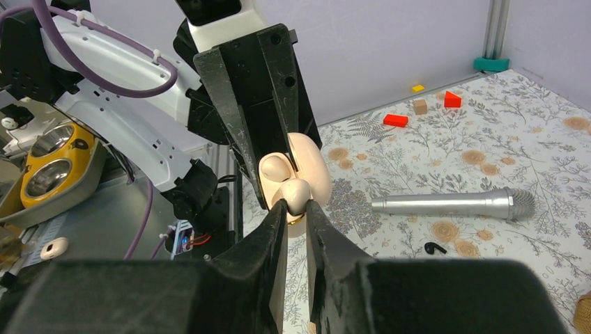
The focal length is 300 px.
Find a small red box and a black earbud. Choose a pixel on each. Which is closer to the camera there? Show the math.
Small red box: at (394, 120), depth ~ 68.8 cm
Black earbud: at (431, 246), depth ~ 45.2 cm
Depths: 45.2 < 68.8
Answer: black earbud
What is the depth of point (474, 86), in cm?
72.4
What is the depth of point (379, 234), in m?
0.500
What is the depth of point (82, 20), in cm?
34.5
